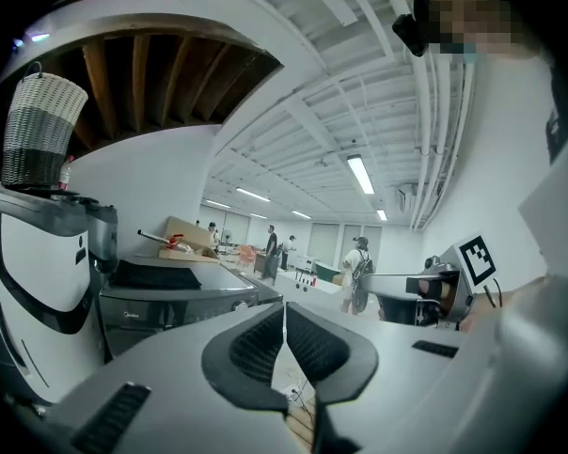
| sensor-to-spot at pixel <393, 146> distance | 5.1 ft |
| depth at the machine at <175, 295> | 1.2 ft |
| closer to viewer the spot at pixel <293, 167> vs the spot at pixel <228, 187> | the spot at pixel <293, 167> |
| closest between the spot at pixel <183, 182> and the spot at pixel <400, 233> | the spot at pixel <183, 182> |
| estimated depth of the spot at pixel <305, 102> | 4.3 ft |
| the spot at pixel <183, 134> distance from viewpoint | 4.6 ft |
